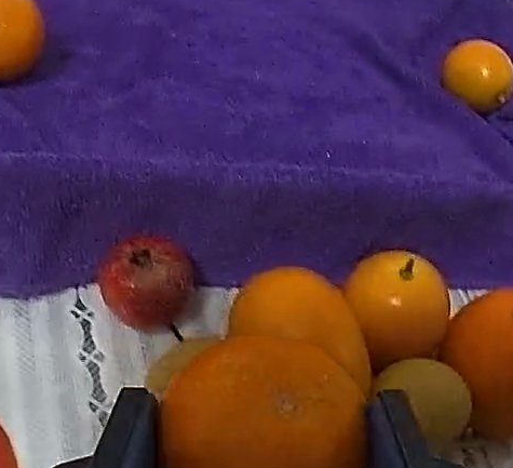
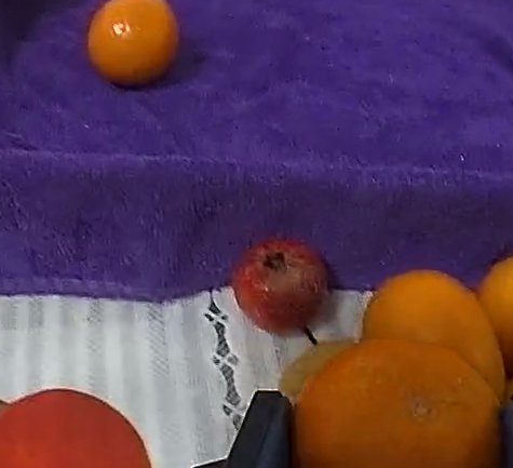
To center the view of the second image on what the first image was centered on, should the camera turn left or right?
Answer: Right.
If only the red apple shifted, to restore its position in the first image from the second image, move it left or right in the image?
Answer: Left.
